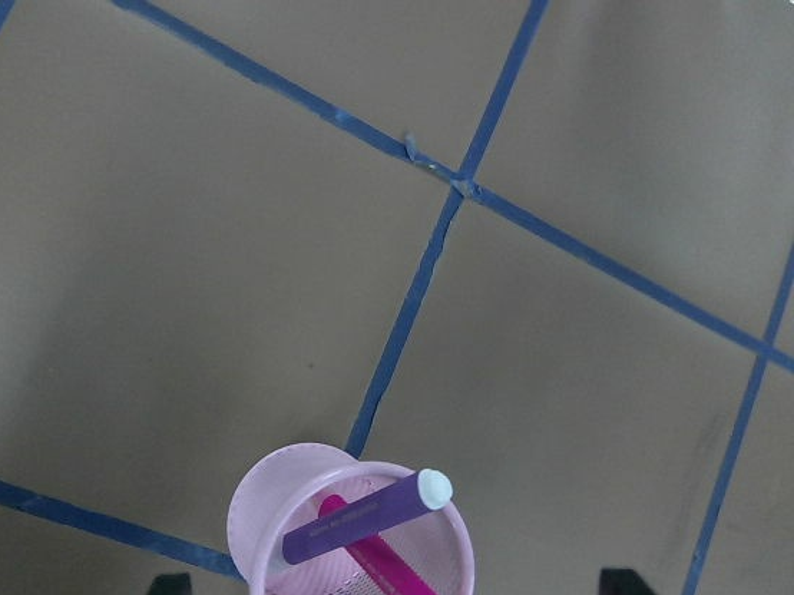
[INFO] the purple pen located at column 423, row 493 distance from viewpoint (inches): 9.6
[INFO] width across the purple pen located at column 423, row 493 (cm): 1.4
